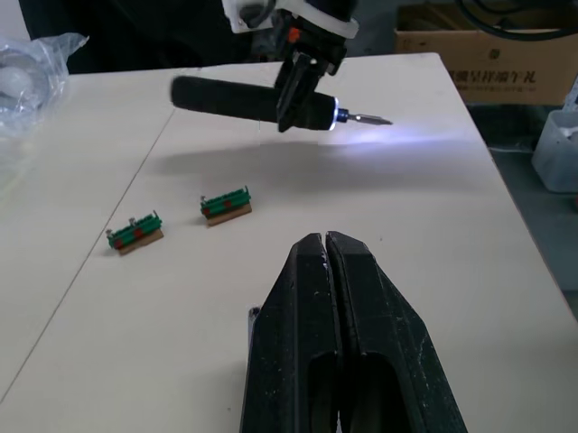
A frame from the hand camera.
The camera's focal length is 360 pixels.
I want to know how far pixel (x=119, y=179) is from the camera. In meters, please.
Approx. 0.412 meters.
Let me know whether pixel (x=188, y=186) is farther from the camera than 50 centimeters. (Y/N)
N.
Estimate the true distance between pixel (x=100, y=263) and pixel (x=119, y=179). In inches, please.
Approx. 5.0 inches.
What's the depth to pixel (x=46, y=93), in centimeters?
Approx. 36.9 centimeters.
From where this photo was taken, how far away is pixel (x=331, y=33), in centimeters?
Approx. 30.8 centimeters.
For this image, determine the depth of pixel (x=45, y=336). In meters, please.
Approx. 0.276 meters.
